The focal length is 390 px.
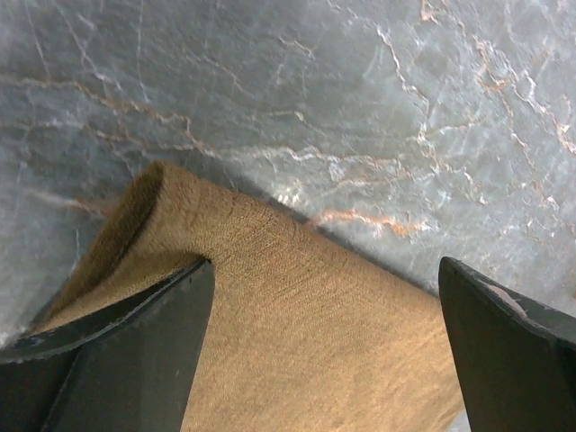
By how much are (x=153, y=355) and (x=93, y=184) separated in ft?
0.179

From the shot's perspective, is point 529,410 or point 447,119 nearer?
point 529,410

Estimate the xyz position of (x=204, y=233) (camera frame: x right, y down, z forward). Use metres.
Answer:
(-0.030, 0.006, 0.145)

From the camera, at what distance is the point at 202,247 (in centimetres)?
14.8

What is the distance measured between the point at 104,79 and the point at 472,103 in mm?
158

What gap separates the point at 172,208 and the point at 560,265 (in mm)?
405

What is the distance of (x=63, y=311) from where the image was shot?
137 mm

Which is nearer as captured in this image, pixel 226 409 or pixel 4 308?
pixel 4 308

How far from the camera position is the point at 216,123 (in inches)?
5.09

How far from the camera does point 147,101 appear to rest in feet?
0.383

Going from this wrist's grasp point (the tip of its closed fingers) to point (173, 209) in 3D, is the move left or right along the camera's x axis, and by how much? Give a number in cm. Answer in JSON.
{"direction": "left", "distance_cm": 5.2}

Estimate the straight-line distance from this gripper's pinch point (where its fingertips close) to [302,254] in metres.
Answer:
0.028

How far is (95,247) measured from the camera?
0.131 metres

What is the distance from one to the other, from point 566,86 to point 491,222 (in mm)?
94

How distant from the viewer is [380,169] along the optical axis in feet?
0.577

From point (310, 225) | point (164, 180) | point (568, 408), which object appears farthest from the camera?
point (310, 225)

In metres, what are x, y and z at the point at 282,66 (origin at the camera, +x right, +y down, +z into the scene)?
(-0.002, -0.049, 0.129)

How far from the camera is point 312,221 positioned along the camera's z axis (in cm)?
17.3

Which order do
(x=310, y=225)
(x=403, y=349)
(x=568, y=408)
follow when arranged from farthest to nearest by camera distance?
(x=403, y=349), (x=310, y=225), (x=568, y=408)

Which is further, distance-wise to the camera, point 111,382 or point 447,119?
point 447,119

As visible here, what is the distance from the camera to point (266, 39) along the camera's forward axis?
0.122 metres

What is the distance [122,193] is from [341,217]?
93 millimetres

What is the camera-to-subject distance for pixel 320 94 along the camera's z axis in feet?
0.464

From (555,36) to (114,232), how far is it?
22.4cm

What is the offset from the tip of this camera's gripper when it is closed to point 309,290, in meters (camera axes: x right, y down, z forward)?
(-0.003, 0.018, 0.043)

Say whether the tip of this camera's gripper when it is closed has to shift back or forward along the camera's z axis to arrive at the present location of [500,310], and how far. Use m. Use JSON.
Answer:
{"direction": "back", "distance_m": 0.059}

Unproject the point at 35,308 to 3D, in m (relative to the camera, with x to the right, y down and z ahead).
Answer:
(-0.081, 0.030, 0.134)
